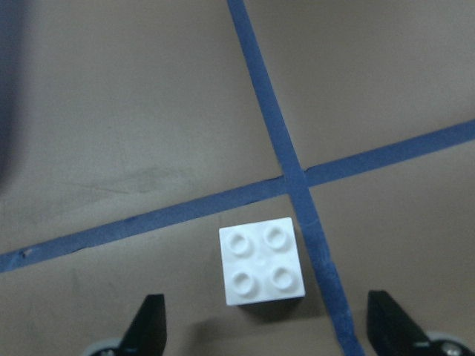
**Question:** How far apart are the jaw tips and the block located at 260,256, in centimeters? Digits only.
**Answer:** 3.1

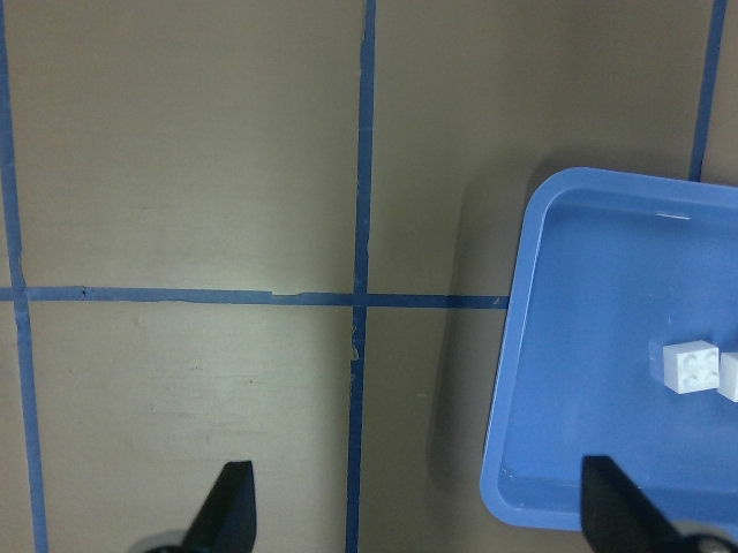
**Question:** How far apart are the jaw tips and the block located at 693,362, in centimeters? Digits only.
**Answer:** 32.3

